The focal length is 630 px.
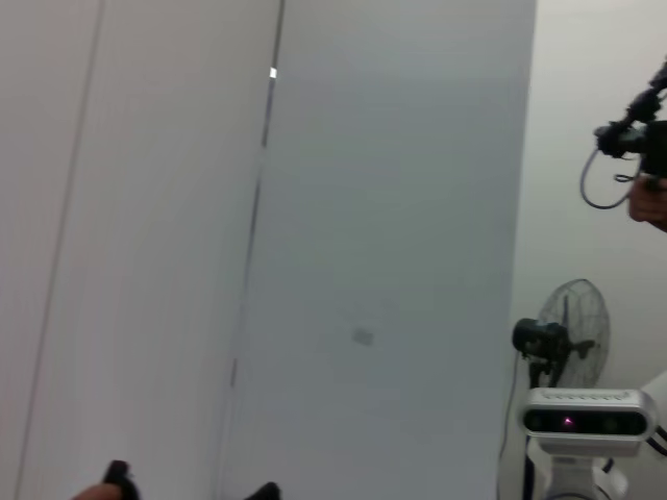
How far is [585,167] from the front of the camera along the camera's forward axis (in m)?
2.71

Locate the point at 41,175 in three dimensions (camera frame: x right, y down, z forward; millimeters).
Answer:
(-263, -71, 591)

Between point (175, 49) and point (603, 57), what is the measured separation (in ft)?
8.01

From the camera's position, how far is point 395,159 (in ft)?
3.09

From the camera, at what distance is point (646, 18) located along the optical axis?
2.71 meters

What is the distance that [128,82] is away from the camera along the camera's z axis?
0.70m

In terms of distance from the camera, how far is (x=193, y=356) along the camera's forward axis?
0.85 meters

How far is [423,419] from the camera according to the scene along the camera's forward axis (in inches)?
34.59

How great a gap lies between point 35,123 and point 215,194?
0.32 m

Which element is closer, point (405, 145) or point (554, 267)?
point (405, 145)

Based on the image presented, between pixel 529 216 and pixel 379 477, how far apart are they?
6.853 feet

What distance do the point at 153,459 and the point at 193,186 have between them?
13.56 inches

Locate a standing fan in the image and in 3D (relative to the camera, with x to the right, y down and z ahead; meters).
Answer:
[568,329], at (1.006, 0.321, 2.660)

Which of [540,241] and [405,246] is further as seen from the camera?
[540,241]

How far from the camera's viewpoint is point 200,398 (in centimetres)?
87.3

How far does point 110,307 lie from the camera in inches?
27.16

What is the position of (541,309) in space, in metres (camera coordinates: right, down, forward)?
(0.909, 0.243, 2.703)

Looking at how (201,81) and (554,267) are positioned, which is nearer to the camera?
(201,81)
